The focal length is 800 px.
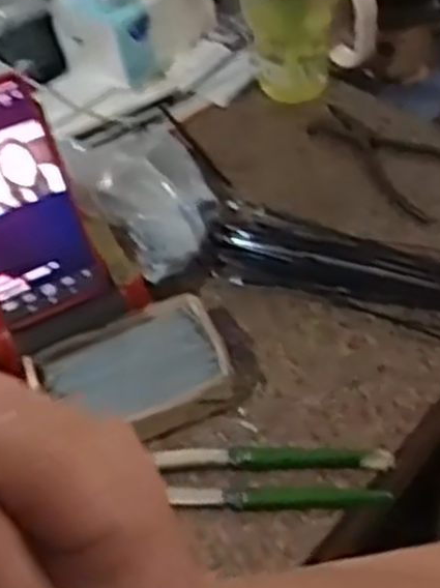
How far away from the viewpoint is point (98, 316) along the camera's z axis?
1.981 ft

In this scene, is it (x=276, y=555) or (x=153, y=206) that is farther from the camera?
(x=153, y=206)

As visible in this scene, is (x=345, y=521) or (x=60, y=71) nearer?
(x=345, y=521)

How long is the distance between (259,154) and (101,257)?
23.8 centimetres

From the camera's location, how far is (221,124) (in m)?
0.81

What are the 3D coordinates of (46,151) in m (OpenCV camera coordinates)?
(-0.119, -0.098, 0.554)

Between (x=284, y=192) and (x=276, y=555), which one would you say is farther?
(x=284, y=192)

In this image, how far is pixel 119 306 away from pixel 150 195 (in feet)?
0.35

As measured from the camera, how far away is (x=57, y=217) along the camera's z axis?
1.867 ft

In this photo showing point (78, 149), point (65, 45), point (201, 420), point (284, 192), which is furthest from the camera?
point (65, 45)

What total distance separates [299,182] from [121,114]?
0.21 meters

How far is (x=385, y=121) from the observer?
2.609ft

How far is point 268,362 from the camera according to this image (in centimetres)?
61.6

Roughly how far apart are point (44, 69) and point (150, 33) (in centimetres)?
12.4

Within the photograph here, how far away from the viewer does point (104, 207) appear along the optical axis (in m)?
0.63

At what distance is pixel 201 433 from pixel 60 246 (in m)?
0.16

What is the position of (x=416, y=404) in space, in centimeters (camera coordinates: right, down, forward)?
(14.2, 7.9, 57.8)

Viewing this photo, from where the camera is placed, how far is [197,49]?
83.4 cm

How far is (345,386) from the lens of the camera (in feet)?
1.95

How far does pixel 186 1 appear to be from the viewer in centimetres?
82.5

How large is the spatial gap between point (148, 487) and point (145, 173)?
492 millimetres

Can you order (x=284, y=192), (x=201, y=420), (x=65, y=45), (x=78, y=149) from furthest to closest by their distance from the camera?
1. (x=65, y=45)
2. (x=284, y=192)
3. (x=78, y=149)
4. (x=201, y=420)

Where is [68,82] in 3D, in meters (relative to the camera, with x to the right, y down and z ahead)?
(-0.160, -0.225, 0.843)
